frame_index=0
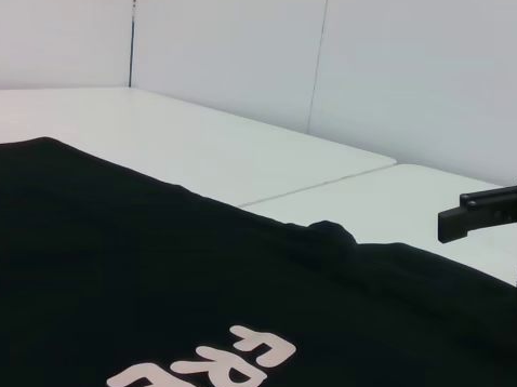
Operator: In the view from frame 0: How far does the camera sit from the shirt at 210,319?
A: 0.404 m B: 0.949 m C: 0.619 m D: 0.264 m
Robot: A
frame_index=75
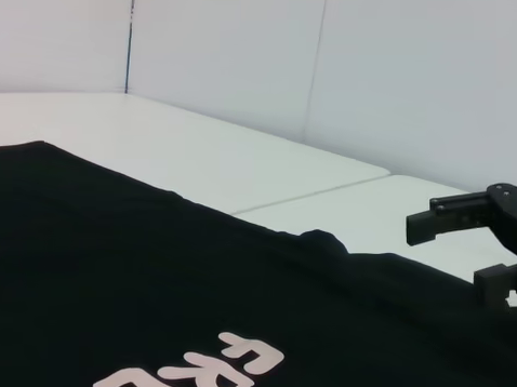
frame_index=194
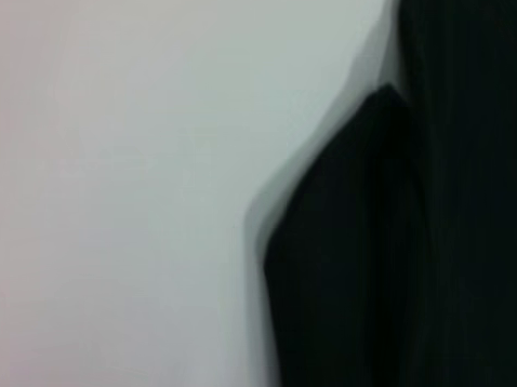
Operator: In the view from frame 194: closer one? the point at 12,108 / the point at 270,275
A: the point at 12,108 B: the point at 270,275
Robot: A
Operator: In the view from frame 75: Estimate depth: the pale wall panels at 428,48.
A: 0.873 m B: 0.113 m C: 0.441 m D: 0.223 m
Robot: A
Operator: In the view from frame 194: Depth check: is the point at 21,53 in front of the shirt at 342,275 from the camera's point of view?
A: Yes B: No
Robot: A
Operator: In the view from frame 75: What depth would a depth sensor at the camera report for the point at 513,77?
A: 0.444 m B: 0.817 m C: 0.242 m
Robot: B
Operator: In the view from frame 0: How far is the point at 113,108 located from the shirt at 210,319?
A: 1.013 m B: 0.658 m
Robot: B
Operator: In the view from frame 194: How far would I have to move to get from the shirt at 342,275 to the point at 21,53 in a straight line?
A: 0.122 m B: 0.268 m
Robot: A
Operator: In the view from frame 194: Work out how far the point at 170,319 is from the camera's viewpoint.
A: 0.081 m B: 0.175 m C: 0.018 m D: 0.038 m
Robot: B
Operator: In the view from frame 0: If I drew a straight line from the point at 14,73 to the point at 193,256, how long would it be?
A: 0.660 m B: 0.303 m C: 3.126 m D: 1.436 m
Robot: A
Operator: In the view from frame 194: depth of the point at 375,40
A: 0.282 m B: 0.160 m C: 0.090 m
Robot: A
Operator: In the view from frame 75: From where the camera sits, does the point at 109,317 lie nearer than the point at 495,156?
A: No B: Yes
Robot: B
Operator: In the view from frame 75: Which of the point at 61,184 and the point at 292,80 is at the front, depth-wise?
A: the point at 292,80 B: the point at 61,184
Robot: B
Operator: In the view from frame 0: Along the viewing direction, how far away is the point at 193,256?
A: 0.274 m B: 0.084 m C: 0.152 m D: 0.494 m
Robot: D
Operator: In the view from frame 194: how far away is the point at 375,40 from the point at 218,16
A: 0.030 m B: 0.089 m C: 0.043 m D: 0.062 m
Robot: B
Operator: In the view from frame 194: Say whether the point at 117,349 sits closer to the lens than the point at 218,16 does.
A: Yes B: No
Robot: A
